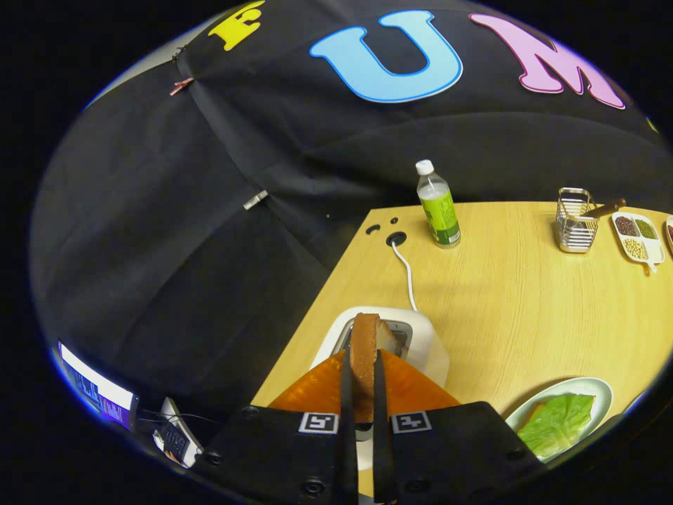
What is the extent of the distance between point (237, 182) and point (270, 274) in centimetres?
44.6

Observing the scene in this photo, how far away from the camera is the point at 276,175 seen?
817 mm

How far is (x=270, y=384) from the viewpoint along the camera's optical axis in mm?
416

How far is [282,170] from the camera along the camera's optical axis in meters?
0.797

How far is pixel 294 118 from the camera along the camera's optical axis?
22.89 inches

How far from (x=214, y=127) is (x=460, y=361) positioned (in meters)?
1.113

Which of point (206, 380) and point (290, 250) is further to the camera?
point (290, 250)

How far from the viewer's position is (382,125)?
0.498m

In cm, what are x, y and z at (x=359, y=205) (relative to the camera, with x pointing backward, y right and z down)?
(-78.9, 7.9, -19.1)

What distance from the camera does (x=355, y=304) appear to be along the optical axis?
1.577 ft

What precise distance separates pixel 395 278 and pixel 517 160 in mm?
448

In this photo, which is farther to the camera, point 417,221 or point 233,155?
point 233,155

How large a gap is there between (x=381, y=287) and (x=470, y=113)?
0.504 m

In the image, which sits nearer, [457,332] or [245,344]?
[457,332]

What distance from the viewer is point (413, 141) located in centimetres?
49.8

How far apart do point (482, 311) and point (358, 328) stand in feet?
0.947

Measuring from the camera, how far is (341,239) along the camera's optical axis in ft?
3.244

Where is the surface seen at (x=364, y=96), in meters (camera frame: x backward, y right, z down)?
(-0.439, 0.050, -0.444)

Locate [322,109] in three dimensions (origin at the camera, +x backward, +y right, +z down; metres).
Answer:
(-0.525, -0.056, -0.456)

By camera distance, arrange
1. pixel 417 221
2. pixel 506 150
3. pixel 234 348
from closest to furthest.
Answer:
pixel 506 150 < pixel 417 221 < pixel 234 348

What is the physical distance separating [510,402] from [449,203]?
1.345ft

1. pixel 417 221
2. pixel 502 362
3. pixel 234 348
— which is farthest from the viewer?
pixel 234 348

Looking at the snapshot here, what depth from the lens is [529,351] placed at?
212mm
